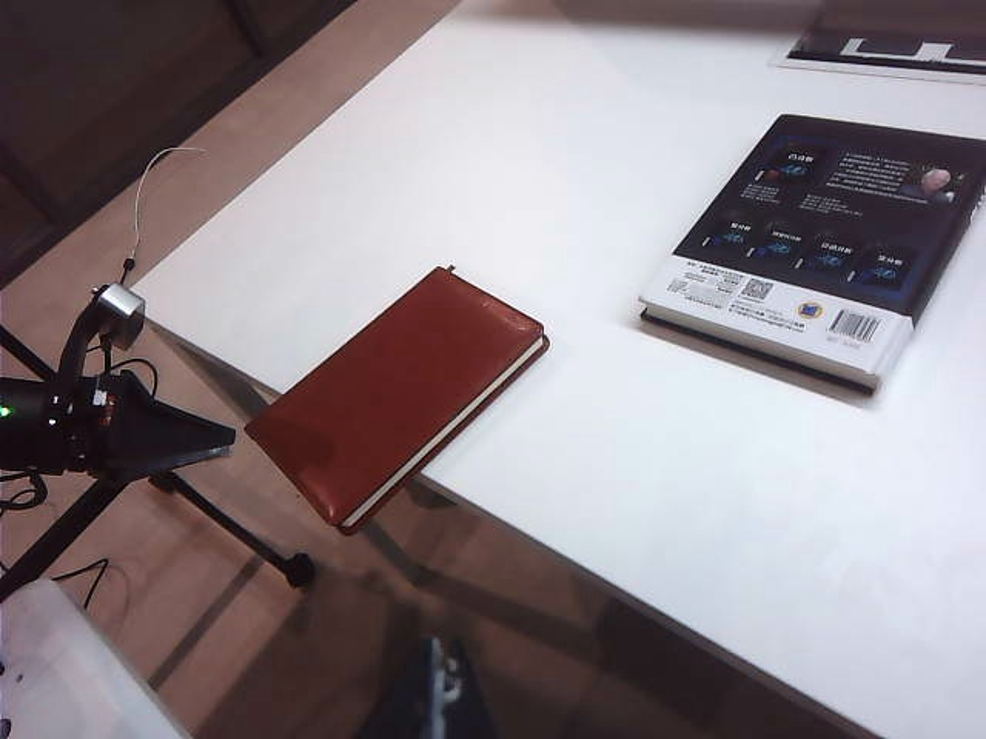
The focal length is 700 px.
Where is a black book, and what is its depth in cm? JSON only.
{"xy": [825, 231], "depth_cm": 52.6}
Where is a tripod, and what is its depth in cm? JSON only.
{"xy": [241, 531], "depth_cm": 138.5}
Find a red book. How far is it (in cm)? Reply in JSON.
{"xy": [404, 394], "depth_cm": 54.7}
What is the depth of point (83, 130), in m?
2.61
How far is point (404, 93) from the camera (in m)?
0.92
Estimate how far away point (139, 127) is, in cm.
275.8
